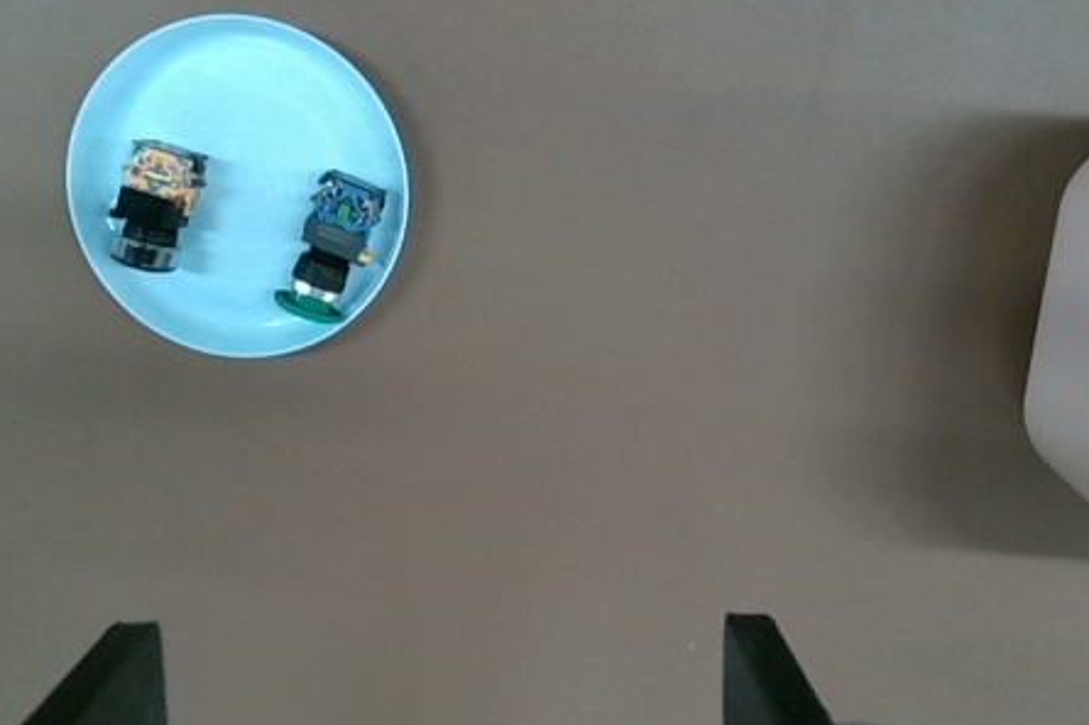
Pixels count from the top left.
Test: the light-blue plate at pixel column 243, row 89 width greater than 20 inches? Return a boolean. false
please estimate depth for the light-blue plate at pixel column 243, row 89 51.3 centimeters
